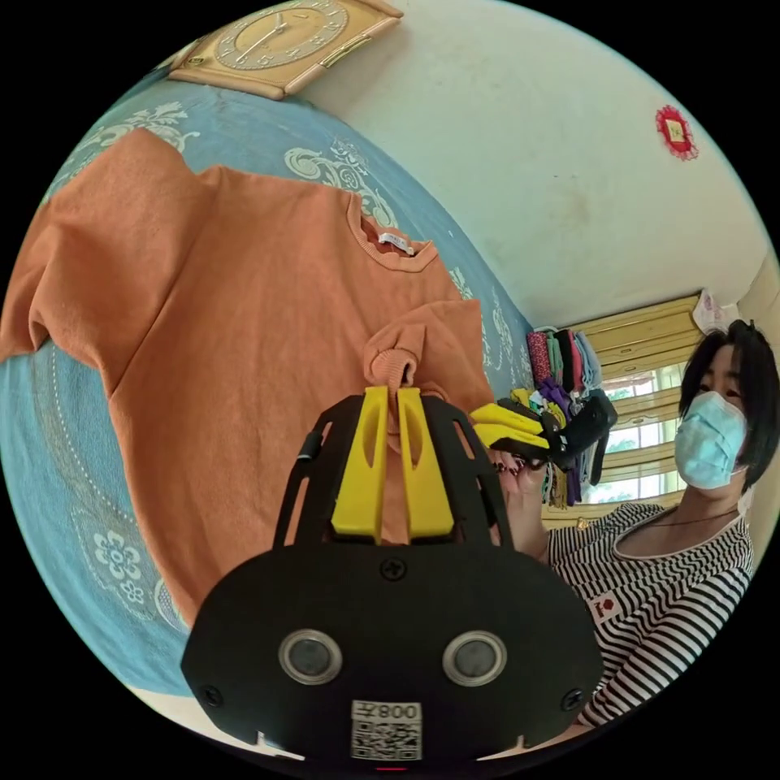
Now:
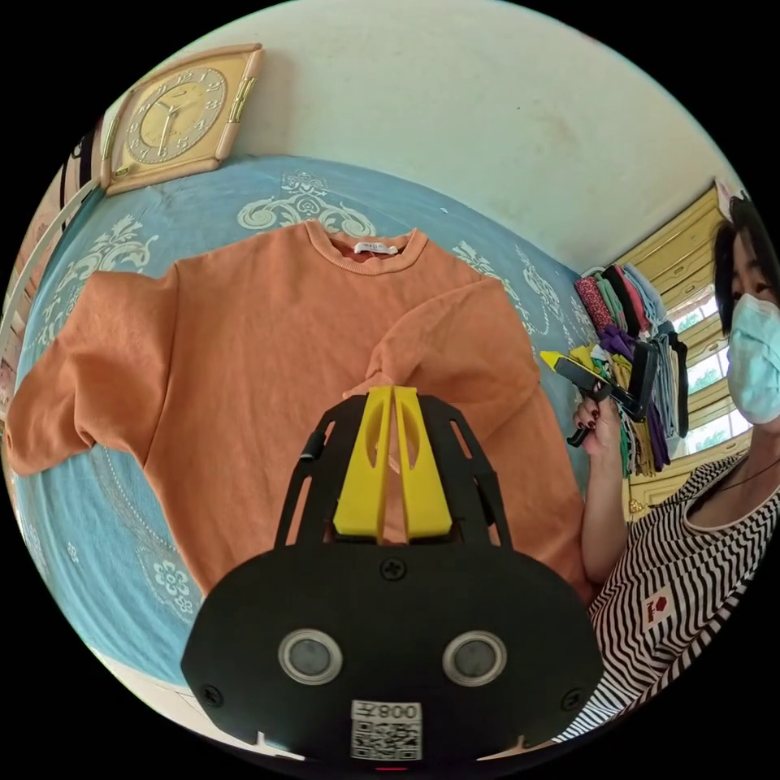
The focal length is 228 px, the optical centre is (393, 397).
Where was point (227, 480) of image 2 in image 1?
[213, 435]
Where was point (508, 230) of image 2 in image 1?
[489, 270]
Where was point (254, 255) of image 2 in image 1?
[297, 199]
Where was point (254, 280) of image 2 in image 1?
[290, 224]
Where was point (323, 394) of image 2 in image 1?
[332, 365]
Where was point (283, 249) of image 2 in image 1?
[328, 205]
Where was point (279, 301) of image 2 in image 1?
[308, 256]
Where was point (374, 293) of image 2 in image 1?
[389, 286]
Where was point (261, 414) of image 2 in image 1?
[267, 367]
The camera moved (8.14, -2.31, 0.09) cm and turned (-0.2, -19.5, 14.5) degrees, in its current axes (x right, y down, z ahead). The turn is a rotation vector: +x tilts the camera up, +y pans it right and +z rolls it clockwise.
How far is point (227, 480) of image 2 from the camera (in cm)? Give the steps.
In image 1: (213, 435)
Lens distortion: too large to triangulate
Estimated depth ≈ 16.5 cm
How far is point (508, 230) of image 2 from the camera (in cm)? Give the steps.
In image 1: (489, 270)
Lens distortion: too large to triangulate
Estimated depth ≈ 70.9 cm
